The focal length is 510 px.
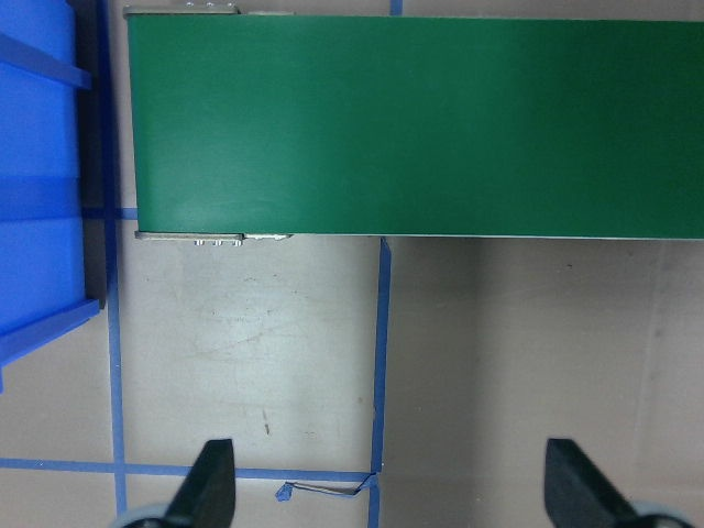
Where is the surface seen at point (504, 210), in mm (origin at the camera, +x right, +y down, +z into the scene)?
(109, -40, 371)

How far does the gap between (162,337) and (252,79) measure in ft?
0.793

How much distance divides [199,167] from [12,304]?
157 mm

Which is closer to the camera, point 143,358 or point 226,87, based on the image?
point 226,87

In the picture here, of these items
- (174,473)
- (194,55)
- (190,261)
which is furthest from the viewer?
(174,473)

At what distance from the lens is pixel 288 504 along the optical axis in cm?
48.3

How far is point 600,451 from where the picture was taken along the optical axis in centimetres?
47.3

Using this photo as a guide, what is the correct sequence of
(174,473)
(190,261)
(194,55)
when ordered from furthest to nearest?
(174,473) > (190,261) > (194,55)

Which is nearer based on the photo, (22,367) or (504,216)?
(504,216)

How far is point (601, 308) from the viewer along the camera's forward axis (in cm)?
45.2

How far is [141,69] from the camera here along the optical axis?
357 millimetres

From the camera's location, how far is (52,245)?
39.4 cm

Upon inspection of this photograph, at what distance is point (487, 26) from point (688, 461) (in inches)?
16.87

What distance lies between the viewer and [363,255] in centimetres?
44.6

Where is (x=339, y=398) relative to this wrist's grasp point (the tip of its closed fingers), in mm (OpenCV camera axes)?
(-27, 64, 307)

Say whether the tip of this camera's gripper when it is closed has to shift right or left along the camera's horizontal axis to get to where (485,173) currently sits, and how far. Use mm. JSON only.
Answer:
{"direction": "right", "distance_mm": 82}

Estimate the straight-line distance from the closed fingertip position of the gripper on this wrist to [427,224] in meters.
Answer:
0.233

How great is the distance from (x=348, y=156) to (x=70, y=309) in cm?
25.5

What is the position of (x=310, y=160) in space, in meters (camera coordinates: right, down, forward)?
(-0.032, -0.076, 0.367)

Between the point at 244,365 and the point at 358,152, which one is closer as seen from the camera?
the point at 358,152

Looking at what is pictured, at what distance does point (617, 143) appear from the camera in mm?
365

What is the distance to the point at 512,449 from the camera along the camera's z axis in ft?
1.553

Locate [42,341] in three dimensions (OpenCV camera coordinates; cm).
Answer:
(-22.7, 5.5, 36.9)

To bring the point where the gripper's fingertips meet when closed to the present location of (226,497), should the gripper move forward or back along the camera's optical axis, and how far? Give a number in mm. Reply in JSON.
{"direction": "back", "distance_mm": 23}

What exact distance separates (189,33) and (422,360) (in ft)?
1.054

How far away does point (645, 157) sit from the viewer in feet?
1.201

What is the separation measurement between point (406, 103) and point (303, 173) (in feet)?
0.290
